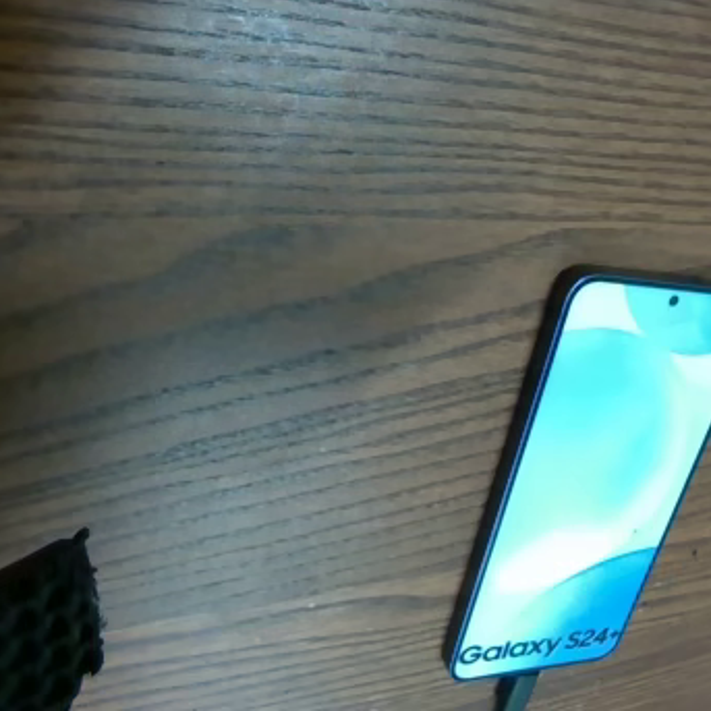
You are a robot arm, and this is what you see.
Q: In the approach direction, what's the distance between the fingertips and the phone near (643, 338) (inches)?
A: 4.4
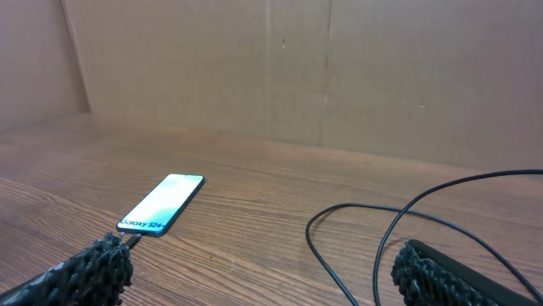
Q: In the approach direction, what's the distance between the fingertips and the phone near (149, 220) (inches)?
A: 9.8
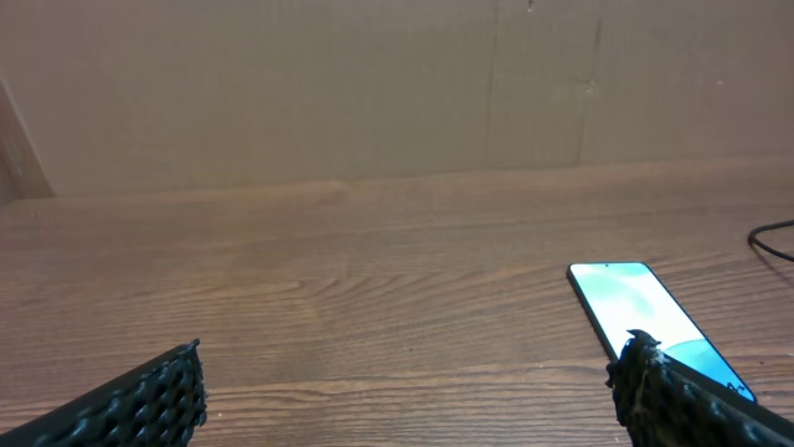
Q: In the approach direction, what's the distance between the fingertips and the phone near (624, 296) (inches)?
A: 8.5
